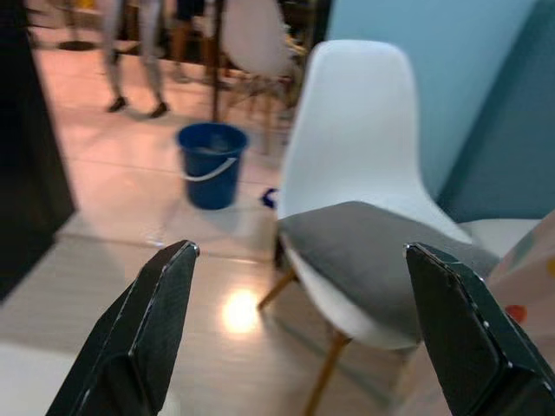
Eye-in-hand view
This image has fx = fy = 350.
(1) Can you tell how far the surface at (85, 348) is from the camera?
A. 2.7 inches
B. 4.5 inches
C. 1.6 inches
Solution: A
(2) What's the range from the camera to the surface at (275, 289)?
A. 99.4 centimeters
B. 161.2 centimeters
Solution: A
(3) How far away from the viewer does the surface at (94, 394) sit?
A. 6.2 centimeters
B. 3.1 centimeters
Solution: A
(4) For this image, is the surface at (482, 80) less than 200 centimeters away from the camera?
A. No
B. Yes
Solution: B
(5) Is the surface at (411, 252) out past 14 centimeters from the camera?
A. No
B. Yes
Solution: A
